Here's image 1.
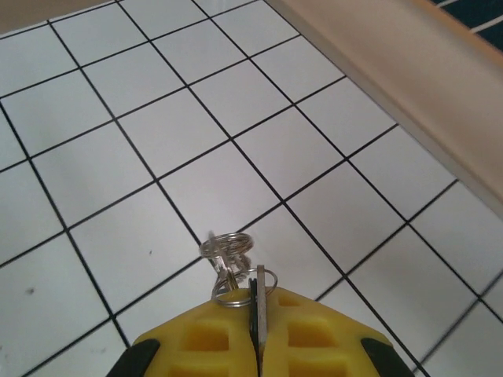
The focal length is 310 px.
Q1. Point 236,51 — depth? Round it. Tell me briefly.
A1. The distance from the camera to point 236,51 is 44 centimetres.

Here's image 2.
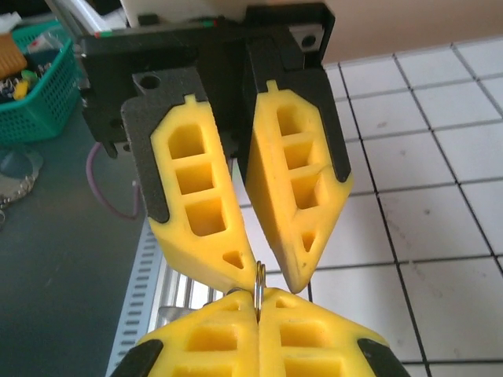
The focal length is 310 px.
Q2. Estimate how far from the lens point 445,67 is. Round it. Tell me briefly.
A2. Looking through the camera, point 445,67 is about 52 centimetres away.

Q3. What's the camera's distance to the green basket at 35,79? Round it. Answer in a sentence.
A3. The picture puts the green basket at 35,79 at a depth of 57 centimetres.

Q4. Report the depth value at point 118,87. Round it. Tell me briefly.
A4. The depth of point 118,87 is 11 centimetres.

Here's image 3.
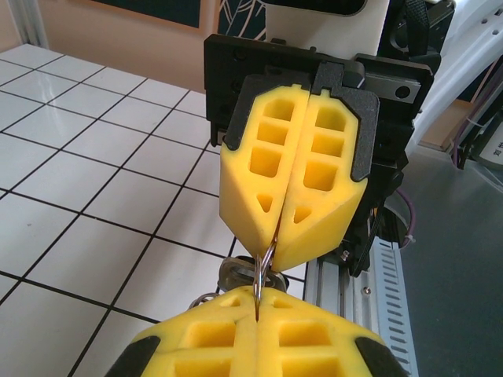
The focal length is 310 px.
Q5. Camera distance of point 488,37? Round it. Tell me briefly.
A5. Point 488,37 sits 33 centimetres from the camera.

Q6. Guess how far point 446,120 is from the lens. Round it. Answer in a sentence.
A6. From the viewpoint of this photo, point 446,120 is 66 centimetres away.

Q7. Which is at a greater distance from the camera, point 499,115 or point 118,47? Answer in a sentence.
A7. From the camera's viewpoint, the farther of point 499,115 and point 118,47 is point 118,47.

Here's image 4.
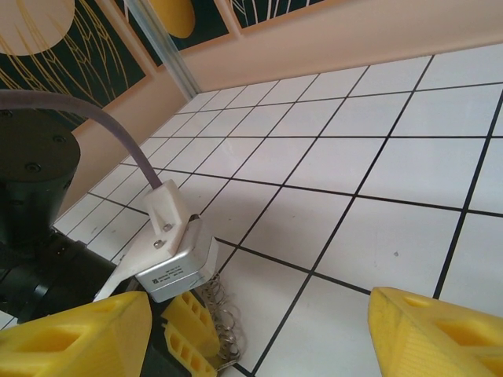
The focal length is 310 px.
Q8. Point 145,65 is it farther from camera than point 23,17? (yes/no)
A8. yes

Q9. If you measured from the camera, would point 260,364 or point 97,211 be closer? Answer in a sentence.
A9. Between point 260,364 and point 97,211, the one more in the foreground is point 260,364.

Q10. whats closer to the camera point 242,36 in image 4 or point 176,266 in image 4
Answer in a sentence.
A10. Of the two, point 242,36 in image 4 and point 176,266 in image 4, the one nearest the camera is point 176,266 in image 4.

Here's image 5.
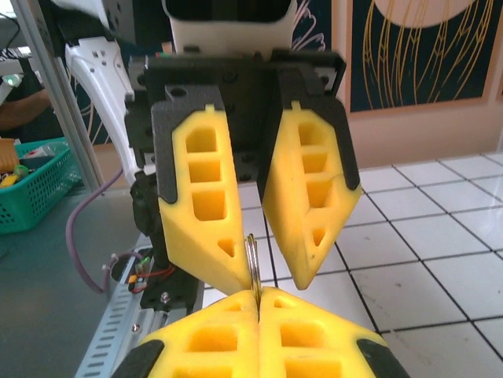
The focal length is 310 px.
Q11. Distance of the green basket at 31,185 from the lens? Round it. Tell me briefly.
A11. The green basket at 31,185 sits 60 centimetres from the camera.

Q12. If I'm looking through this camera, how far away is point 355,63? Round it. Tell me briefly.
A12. The distance between the lens and point 355,63 is 67 centimetres.

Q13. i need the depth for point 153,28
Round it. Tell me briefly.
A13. In camera coordinates, point 153,28 has a depth of 21 centimetres.

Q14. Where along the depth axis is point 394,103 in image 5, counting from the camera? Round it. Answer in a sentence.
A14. Point 394,103 in image 5 has a depth from the camera of 71 centimetres.

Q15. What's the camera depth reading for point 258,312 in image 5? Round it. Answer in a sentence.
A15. Looking through the camera, point 258,312 in image 5 is about 8 centimetres away.

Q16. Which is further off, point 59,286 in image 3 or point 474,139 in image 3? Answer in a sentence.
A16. As for point 59,286 in image 3 and point 474,139 in image 3, the farther away is point 474,139 in image 3.

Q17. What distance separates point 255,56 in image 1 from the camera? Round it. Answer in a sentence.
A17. Looking through the camera, point 255,56 in image 1 is about 44 centimetres away.

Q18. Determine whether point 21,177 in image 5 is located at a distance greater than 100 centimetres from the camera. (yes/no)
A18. no

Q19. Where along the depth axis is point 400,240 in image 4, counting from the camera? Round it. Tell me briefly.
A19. Point 400,240 in image 4 is at a depth of 27 centimetres.

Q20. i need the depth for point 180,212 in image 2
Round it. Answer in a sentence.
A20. The range from the camera to point 180,212 in image 2 is 9 centimetres.

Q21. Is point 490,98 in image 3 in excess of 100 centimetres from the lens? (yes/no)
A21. no

